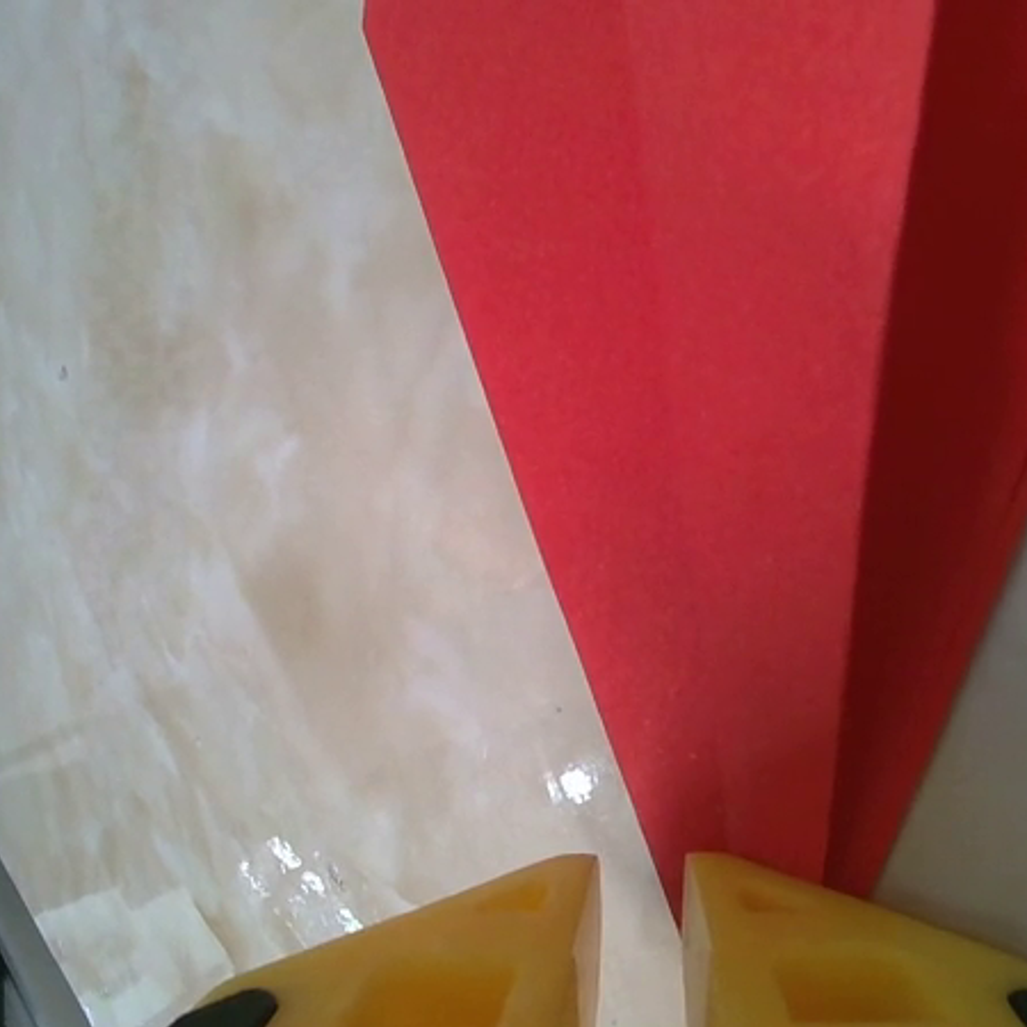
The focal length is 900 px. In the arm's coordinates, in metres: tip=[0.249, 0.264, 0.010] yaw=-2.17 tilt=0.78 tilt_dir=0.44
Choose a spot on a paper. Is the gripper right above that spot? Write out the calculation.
Paper: at (756, 343)
Spot straight below the gripper: (669, 885)
Offset right in the picture ≈ 0.013 m
Offset up in the picture ≈ 0.055 m
Picture right, in the arm's axes = (cos(yaw), sin(yaw)) = (cos(-2.17), sin(-2.17)) = (-0.564, -0.826)
Picture up, in the arm's axes = (-sin(yaw), cos(yaw)) = (0.826, -0.564)
Move = offset right × picture right + offset up × picture up = 0.013 × (-0.564, -0.826) + 0.055 × (0.826, -0.564) = (0.038, -0.042) m
Goal = tip + move = (0.249, 0.264) + (0.038, -0.042) = (0.287, 0.222) m
Length of the move = √(0.038² + (-0.042)²) = 0.057 m
Lined up (within 0.02 m)? 0.057 ≥ 0.02, so no
